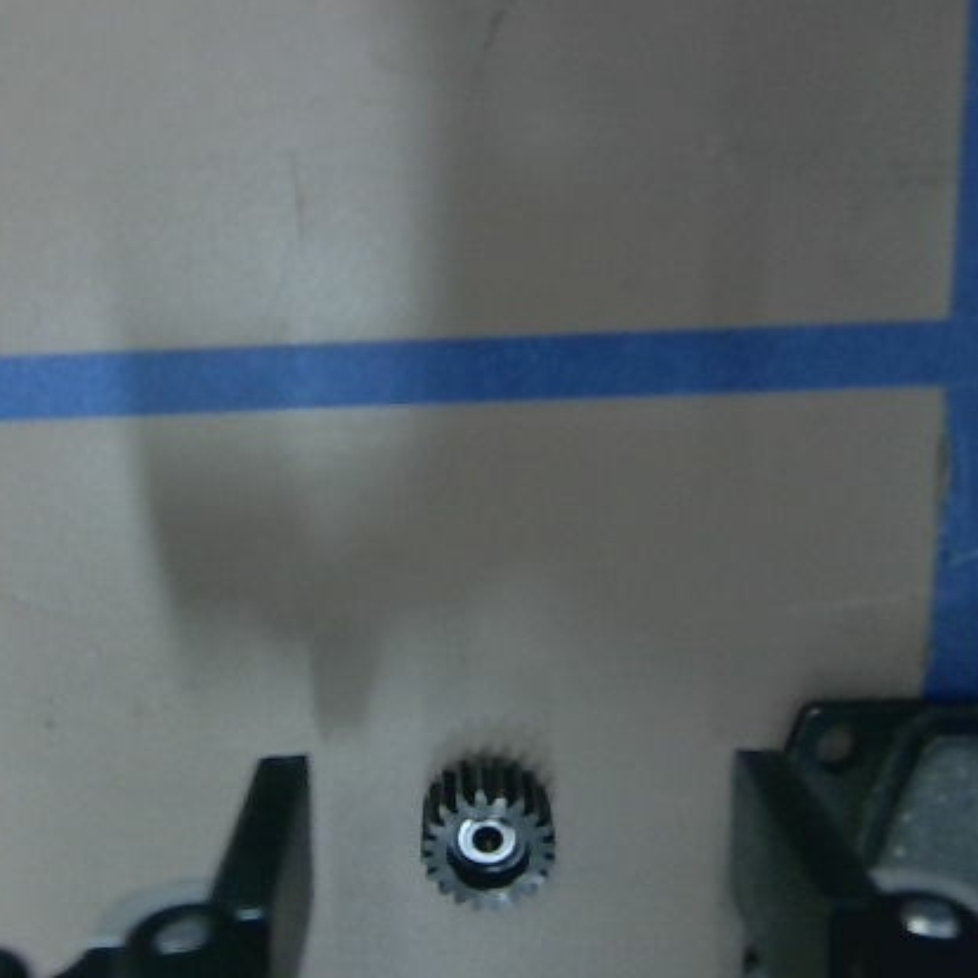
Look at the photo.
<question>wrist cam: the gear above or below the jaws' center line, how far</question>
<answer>down: 9 mm</answer>
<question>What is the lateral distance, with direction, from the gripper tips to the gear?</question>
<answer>left: 4 mm</answer>
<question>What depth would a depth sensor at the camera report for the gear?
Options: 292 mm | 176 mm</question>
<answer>176 mm</answer>
